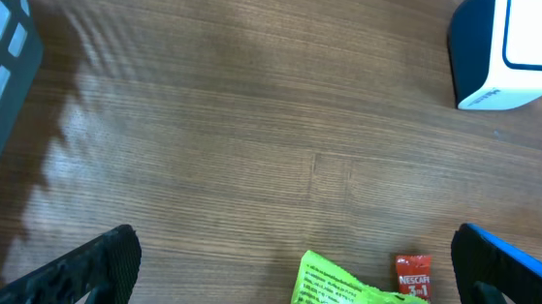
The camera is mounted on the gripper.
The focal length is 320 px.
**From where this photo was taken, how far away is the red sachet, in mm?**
Estimated at 289 millimeters.

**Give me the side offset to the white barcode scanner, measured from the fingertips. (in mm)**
Roughly 195 millimeters to the right.

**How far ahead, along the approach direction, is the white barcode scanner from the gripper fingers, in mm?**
The white barcode scanner is 231 millimeters ahead.

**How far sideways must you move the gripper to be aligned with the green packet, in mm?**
I'd say 23 millimeters to the right.

